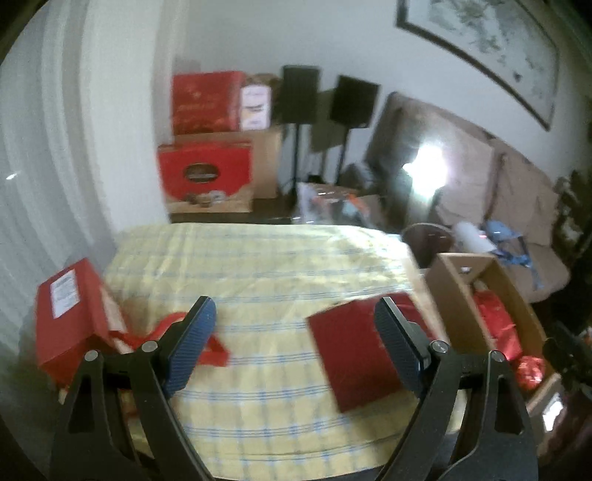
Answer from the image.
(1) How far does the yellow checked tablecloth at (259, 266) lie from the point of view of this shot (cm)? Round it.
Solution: Maybe 37 centimeters.
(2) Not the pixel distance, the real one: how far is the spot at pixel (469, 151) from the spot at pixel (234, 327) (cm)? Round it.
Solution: I get 129 centimeters.
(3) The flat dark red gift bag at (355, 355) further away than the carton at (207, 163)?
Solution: no
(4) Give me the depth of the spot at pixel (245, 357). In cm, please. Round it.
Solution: 25 centimeters or so.
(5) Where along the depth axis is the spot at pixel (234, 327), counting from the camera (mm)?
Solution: About 285 millimeters.
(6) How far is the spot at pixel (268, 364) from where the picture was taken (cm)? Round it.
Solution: The camera is 25 centimeters from the spot at pixel (268, 364).
